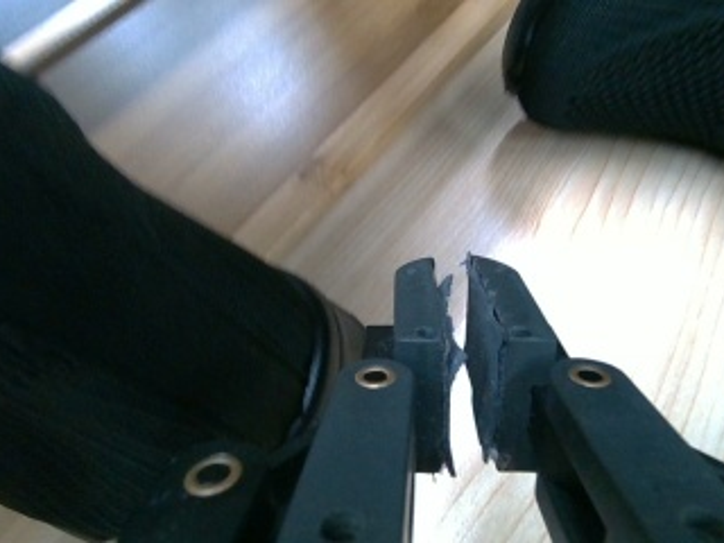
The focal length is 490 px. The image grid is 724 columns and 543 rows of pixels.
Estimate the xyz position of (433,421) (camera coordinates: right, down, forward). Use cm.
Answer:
(1.2, 2.4, 7.8)

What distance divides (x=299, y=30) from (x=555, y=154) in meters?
0.16

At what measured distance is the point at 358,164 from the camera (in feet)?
0.72

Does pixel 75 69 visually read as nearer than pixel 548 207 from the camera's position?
No

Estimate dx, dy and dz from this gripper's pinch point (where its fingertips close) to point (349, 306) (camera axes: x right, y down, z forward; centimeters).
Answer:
(-2.3, 0.6, 7.3)

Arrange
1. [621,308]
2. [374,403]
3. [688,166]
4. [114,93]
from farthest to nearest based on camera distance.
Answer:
[114,93] → [688,166] → [621,308] → [374,403]

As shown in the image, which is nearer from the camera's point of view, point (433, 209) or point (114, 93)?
point (433, 209)

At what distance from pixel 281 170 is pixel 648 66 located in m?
0.15

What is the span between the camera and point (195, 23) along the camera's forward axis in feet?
0.96

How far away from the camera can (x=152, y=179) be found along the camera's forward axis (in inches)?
9.25

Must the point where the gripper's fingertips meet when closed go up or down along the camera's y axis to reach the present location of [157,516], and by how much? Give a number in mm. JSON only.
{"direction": "down", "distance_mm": 18}

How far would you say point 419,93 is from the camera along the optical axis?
23.0cm

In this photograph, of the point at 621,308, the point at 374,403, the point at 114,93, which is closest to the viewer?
the point at 374,403

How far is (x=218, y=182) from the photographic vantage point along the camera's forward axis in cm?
22.8

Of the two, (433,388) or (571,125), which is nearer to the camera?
(433,388)

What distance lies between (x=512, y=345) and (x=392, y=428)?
0.03 meters

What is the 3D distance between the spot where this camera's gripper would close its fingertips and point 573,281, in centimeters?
8.5

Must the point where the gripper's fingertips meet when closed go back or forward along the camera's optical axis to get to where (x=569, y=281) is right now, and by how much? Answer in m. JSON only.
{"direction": "forward", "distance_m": 0.062}

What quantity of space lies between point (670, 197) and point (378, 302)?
0.12 metres

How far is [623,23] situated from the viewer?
15.1 cm

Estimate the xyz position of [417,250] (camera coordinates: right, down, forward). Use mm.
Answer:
(22, -8, 192)

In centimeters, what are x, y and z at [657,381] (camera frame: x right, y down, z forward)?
(9.6, 3.6, 15.2)

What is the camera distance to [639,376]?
0.503 ft

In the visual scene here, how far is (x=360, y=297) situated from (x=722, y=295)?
0.13m

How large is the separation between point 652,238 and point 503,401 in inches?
5.37

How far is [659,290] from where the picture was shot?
166 mm

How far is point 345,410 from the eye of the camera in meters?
0.07
